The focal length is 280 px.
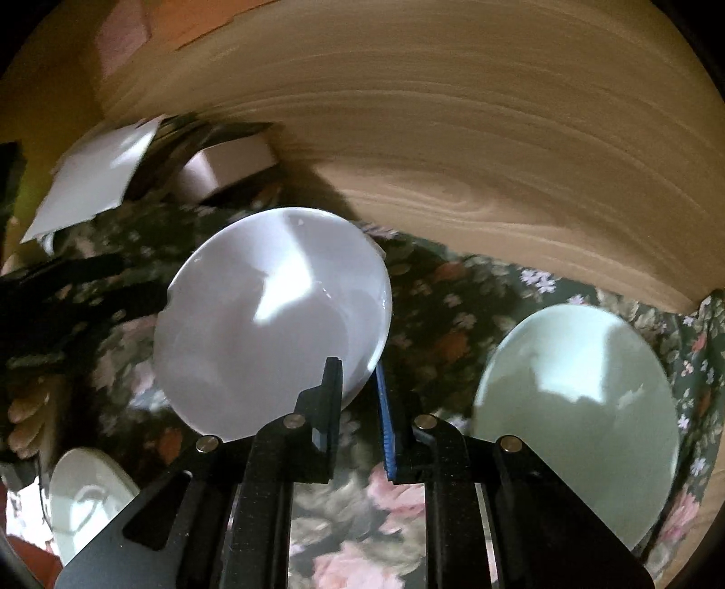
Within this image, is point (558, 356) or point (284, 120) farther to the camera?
point (284, 120)

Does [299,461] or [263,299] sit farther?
[263,299]

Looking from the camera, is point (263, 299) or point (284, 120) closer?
point (263, 299)

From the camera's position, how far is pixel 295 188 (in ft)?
0.89

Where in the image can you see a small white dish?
[86, 499]

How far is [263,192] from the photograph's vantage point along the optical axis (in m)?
0.22

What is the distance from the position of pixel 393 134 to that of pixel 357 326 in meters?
0.15

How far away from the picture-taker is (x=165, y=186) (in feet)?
0.61

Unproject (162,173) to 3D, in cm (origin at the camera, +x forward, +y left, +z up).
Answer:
(18.2, 16.2, 10.9)

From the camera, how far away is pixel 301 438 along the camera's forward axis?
0.235ft

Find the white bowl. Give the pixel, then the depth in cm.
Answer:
(272,317), 17.9 cm

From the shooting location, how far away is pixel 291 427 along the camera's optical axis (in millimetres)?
73

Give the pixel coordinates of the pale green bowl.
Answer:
(576, 408)

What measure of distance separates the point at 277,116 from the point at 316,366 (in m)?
0.22

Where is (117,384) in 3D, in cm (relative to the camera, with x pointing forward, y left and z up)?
(18.5, 22.0, -7.8)

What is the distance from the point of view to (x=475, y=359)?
0.17 metres

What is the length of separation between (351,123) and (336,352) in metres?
0.17

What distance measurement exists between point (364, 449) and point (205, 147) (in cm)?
25.8

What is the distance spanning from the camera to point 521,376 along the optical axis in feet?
0.50

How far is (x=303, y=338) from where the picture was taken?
0.563ft
